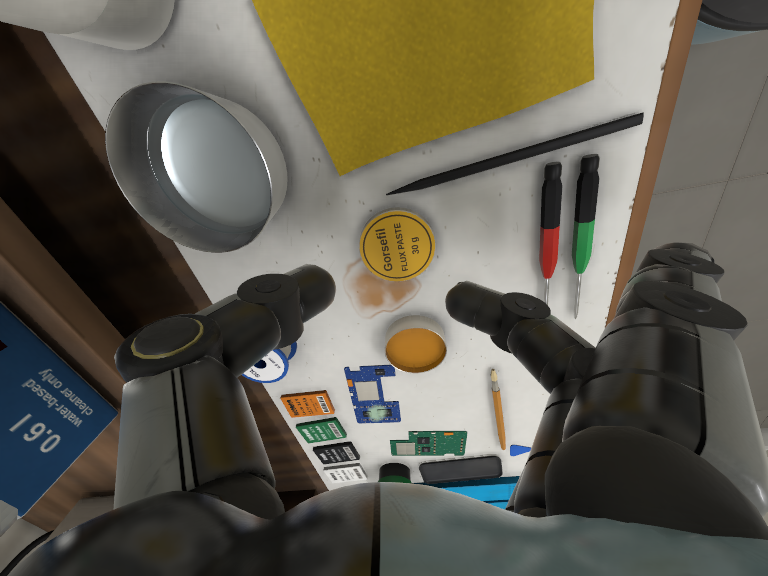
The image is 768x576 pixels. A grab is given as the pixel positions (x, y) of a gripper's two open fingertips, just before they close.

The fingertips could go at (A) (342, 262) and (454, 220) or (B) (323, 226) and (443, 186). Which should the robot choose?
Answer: A

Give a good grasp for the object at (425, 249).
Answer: [[346, 245], [449, 243]]

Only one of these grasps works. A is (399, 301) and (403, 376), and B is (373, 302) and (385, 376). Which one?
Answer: A

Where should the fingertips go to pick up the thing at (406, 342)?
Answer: [[372, 344], [458, 338]]

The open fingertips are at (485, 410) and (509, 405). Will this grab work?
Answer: Yes

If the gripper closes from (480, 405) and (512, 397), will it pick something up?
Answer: Yes

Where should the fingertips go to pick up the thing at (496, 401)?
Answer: [[483, 412], [511, 408]]

